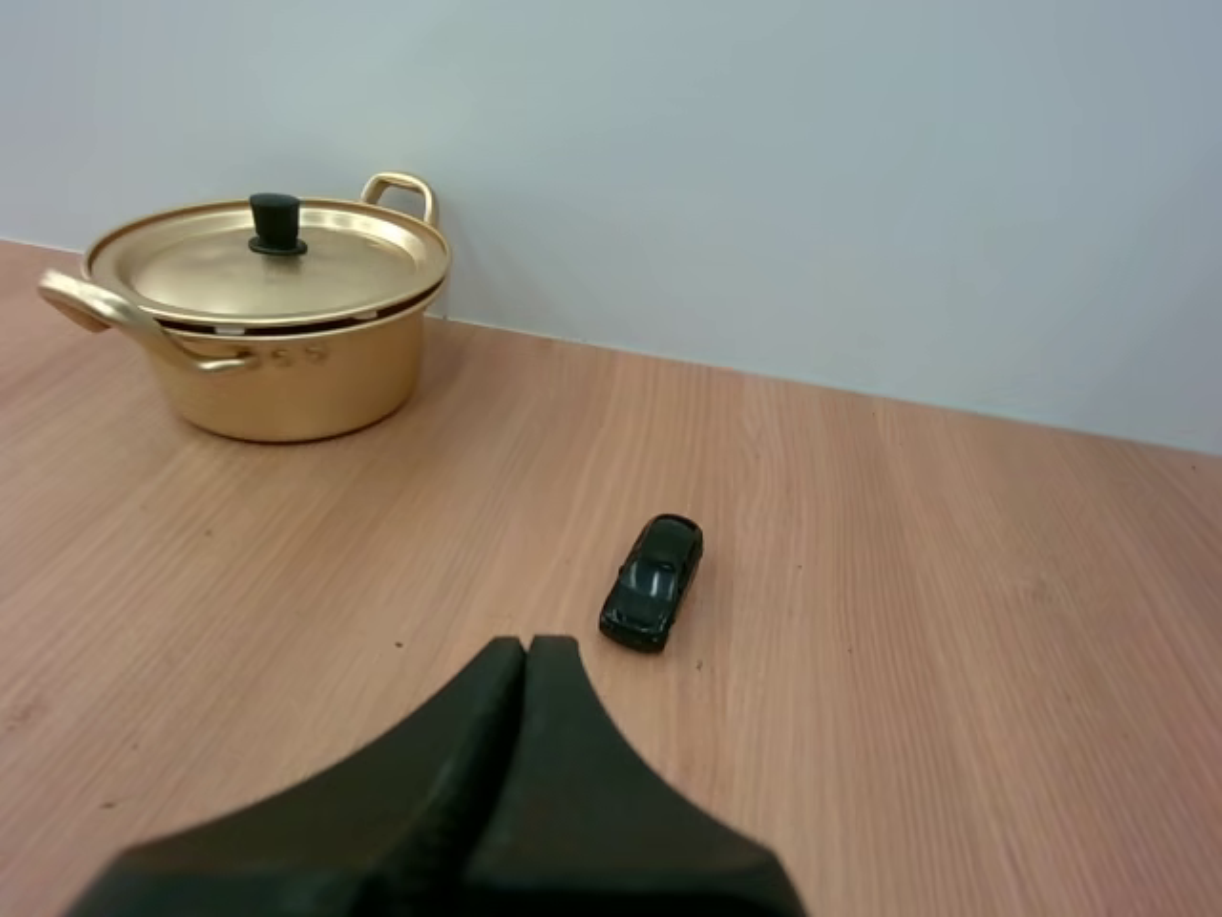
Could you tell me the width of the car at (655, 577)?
0.027 m
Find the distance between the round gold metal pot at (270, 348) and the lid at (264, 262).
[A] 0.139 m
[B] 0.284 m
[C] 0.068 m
C
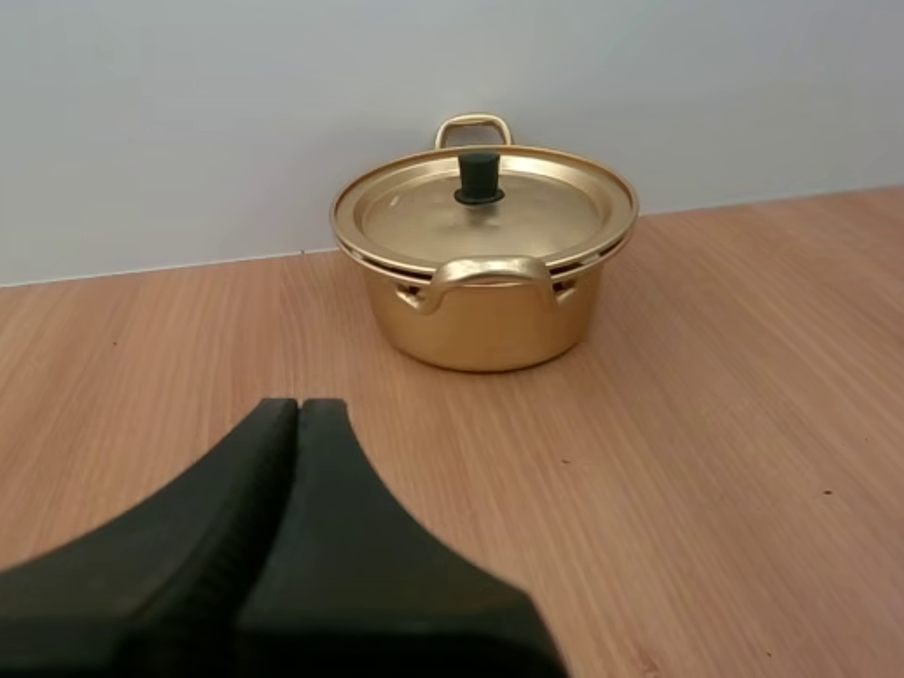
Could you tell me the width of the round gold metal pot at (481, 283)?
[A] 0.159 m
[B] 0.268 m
A
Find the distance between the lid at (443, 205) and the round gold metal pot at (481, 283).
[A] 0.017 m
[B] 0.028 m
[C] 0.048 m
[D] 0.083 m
D
